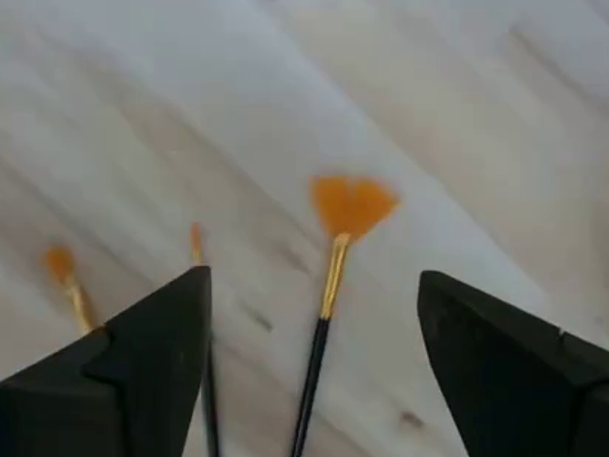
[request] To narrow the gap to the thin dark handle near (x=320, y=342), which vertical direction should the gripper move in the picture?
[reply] Down
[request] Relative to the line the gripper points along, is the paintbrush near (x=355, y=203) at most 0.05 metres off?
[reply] Yes
